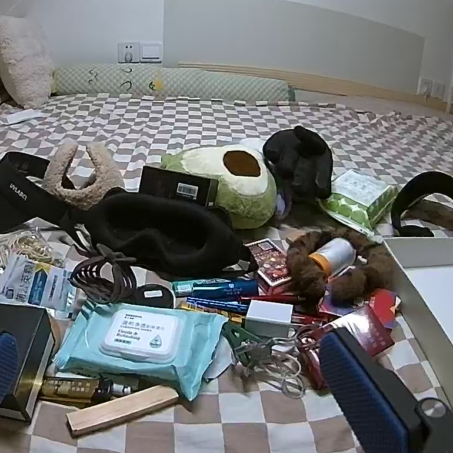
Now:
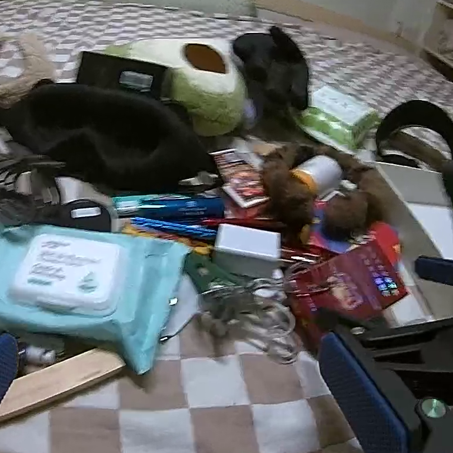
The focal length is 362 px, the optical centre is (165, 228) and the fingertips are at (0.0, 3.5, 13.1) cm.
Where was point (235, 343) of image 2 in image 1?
[258, 384]
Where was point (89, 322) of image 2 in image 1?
[156, 366]
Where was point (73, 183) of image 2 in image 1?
[142, 272]
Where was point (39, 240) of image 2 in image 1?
[121, 314]
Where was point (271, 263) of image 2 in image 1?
[287, 327]
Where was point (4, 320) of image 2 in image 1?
[97, 365]
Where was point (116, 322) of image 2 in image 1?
[174, 366]
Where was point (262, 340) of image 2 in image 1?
[278, 381]
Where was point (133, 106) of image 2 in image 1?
[185, 213]
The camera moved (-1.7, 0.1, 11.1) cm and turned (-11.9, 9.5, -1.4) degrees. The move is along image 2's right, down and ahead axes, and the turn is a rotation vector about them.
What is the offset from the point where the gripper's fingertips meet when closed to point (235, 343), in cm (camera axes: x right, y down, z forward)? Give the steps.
Match in image 1: (258, 384)
Lens distortion: too large to triangulate
Estimated depth ≈ 23.4 cm
Right of the camera ≈ 4.8 cm
Down from the camera ≈ 7.8 cm
Offset = (right, down, depth) - fingertips = (4.8, 7.8, 23.4) - (0.0, 3.5, 13.1) = (4.8, 4.3, 10.3) cm
Between the fingers? no
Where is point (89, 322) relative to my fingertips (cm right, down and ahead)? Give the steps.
Match in image 1: (156, 366)
Lens distortion: too large to triangulate
Estimated depth ≈ 20.3 cm
Right of the camera ≈ -4.4 cm
Down from the camera ≈ 5.5 cm
Offset = (right, down, depth) - fingertips = (-4.4, 5.5, 20.3) - (0.0, 3.5, 13.1) = (-4.4, 2.0, 7.2) cm
Between the fingers? no
